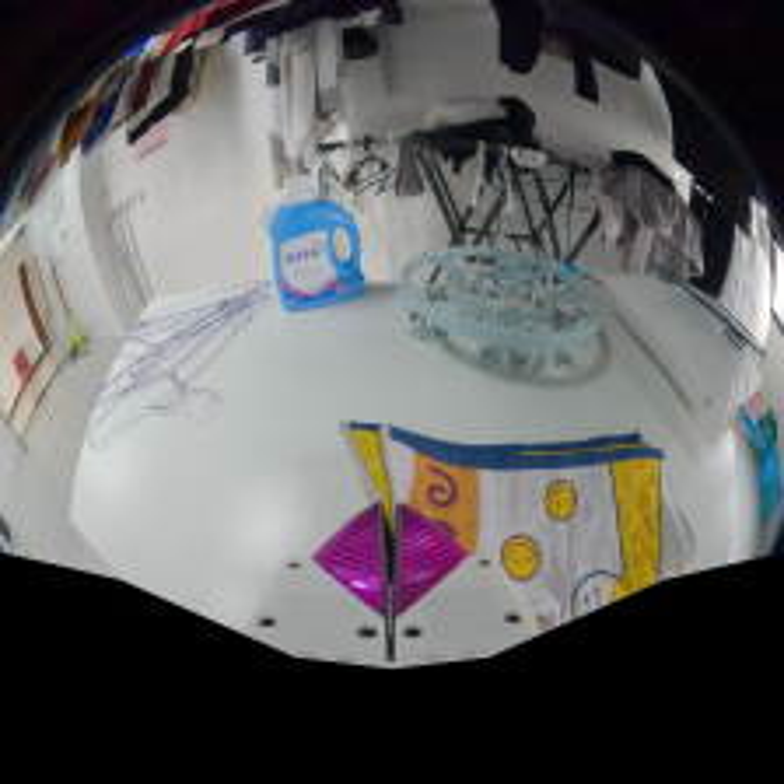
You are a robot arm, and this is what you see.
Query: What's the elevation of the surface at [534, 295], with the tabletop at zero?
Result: Approximately 0.05 m
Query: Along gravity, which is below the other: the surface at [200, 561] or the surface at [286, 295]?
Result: The surface at [200, 561]
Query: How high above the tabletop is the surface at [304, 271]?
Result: Approximately 0.07 m
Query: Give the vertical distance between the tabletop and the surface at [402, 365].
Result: Approximately 0.00 m
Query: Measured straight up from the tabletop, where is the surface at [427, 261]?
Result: Approximately 0.06 m
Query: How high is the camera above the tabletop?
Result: Approximately 0.25 m
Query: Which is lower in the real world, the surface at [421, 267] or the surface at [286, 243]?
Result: The surface at [421, 267]
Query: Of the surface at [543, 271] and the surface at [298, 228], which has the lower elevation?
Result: The surface at [543, 271]
